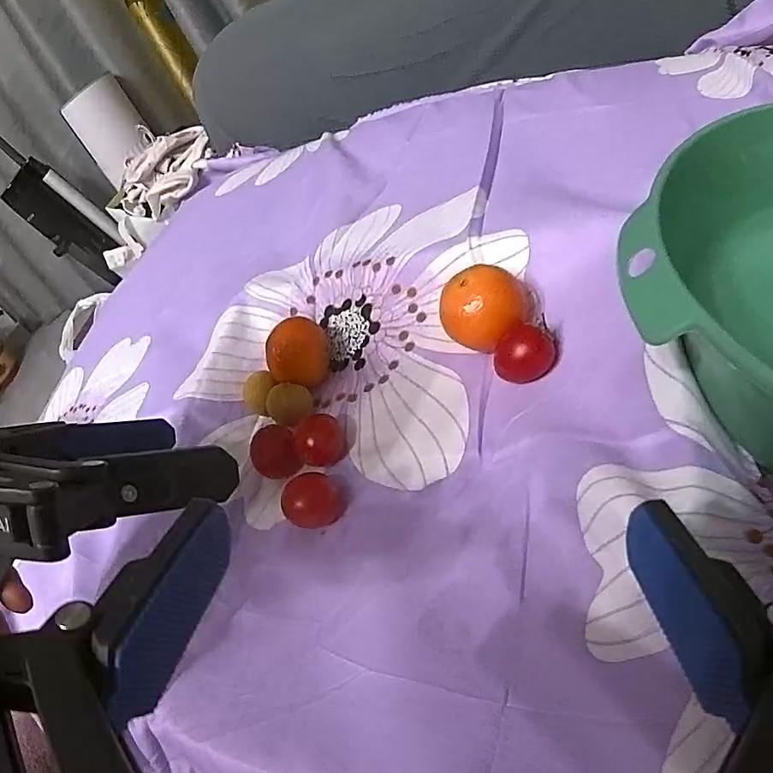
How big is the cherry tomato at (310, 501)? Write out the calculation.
Physical size ≈ 2.7 cm
Edges: (295, 477), (326, 525)
Size in the image = √((326 - 295)² + (525 - 477)²) = 57 px
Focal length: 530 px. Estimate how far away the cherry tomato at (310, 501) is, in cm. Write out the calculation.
Depth = focal length · physical size / size in the image = 530 · 2.7 / 57 = 25.1 cm
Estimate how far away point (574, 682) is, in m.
0.144
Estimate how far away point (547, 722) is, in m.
0.137
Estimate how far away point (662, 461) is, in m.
0.171
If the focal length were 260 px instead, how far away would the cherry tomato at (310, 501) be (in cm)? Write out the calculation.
Depth = focal length · physical size / size in the image = 260 · 2.7 / 57 = 12.3 cm
